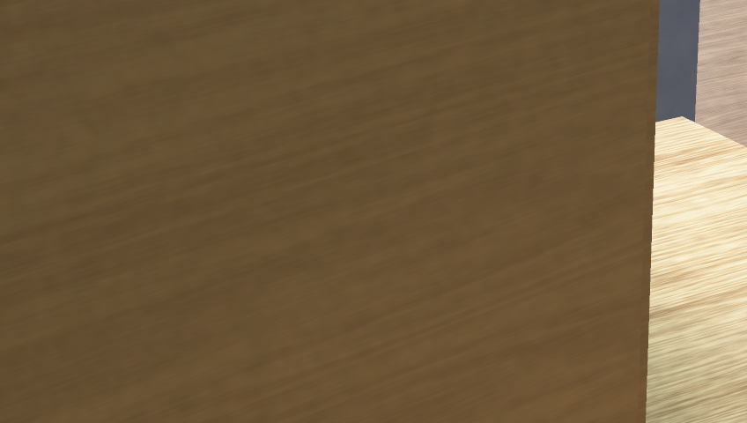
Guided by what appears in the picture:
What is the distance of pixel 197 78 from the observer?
396 mm

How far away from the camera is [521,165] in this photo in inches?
18.64

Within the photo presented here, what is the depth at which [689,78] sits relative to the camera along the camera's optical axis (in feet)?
6.48

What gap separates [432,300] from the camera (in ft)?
1.53

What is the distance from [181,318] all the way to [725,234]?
17.96 inches

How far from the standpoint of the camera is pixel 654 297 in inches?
29.59

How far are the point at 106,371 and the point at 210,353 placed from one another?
3.0 cm

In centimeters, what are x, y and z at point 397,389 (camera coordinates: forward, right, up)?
(46.9, 0.7, -5.1)

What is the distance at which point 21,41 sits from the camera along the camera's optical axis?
0.36 metres

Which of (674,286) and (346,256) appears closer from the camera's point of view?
(346,256)

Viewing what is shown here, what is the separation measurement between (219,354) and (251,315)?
1.3cm

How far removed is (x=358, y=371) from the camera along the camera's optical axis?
0.46 meters

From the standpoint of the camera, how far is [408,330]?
0.47 m

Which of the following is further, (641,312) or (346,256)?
(641,312)

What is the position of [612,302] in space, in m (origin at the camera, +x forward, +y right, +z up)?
(0.517, 0.075, -0.029)

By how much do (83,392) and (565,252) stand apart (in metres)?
0.16

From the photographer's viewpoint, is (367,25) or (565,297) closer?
(367,25)

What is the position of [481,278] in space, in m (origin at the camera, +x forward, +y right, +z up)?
(0.477, 0.031, -0.019)

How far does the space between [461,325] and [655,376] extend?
228 mm

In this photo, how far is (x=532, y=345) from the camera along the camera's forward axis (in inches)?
19.65

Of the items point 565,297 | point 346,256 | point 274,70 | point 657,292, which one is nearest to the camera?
point 274,70

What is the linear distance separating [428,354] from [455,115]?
0.07m

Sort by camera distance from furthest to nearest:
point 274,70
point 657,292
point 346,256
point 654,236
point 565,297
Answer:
1. point 654,236
2. point 657,292
3. point 565,297
4. point 346,256
5. point 274,70
